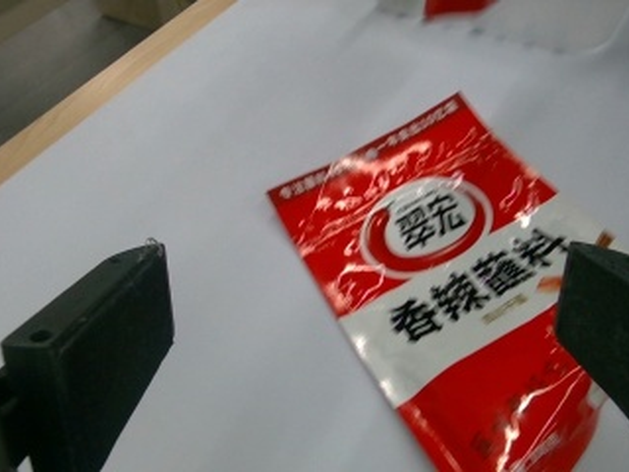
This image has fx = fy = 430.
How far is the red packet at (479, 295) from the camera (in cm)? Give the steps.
Real span ≈ 15.8 cm
Edge pixels: (363, 363), (600, 226)
Span in the image = √((600 − 363)² + (363 − 226)²) = 274 px
Depth = focal length × real span / span in the image = 430 × 15.8 / 274 = 24.8 cm
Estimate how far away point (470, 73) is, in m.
0.35
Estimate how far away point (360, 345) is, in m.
0.23
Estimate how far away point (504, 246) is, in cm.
24.9
